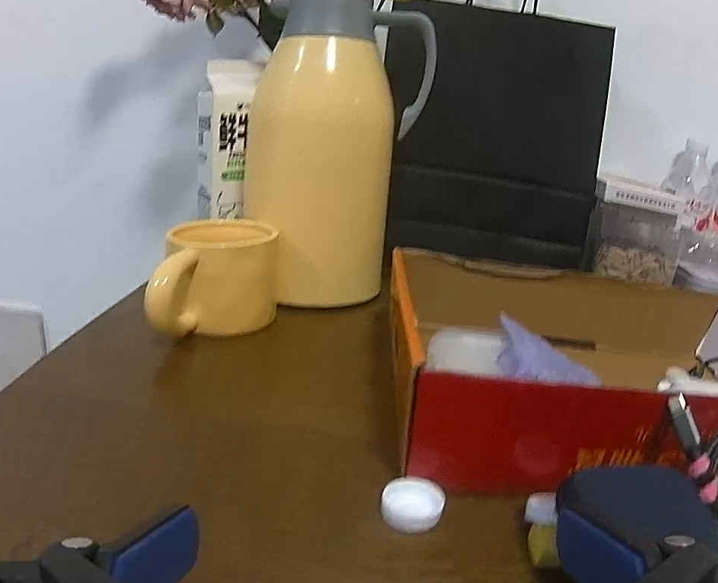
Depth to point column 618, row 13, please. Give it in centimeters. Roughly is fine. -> around 63cm
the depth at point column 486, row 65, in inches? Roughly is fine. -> around 23in
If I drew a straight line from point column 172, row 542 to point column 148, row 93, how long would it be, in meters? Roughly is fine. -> around 0.76m
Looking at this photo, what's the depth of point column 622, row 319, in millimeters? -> around 477mm
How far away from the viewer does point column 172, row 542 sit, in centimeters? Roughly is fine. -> around 12cm
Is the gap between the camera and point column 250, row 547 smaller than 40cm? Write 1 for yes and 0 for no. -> 1
